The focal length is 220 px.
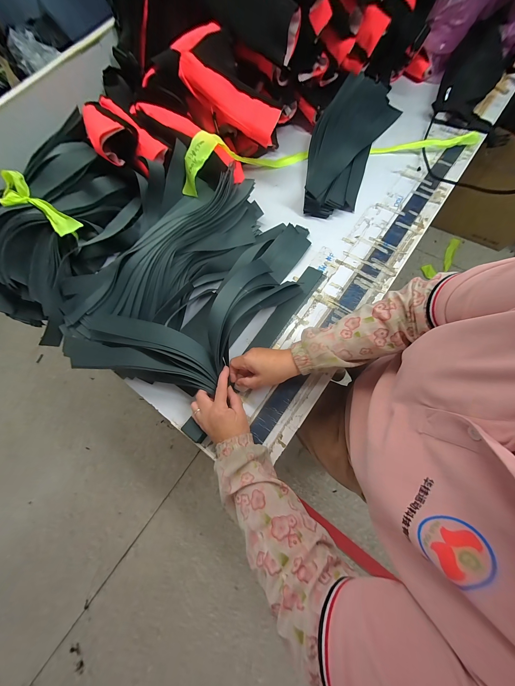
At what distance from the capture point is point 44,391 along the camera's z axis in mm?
1225

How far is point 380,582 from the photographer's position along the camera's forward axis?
0.219 metres

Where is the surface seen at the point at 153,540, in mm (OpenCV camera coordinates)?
(-458, 878, 989)

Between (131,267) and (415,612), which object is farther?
(131,267)

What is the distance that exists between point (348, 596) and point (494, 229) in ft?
5.709

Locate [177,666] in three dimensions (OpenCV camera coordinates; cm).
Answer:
(-30.9, 125.4, 85.5)

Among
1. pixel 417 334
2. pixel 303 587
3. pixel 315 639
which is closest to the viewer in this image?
pixel 315 639

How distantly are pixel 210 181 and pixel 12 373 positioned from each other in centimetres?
152.8

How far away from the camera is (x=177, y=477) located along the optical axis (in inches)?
42.17

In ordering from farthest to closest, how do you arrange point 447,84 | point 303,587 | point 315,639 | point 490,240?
point 490,240, point 447,84, point 303,587, point 315,639

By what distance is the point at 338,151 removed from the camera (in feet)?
1.883

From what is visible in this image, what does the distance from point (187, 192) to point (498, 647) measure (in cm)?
76.3

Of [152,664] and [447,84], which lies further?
[152,664]

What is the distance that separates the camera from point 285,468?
41.00 inches

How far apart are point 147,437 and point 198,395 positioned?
38.87 inches

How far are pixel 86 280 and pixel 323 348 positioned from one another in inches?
20.90

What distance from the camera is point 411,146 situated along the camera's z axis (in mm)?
585

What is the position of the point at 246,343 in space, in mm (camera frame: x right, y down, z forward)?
(-23, 1, 488)

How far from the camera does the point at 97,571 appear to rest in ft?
3.201

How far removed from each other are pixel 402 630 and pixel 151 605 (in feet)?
4.122

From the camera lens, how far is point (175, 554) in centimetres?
97.4

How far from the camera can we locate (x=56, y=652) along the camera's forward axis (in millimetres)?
894
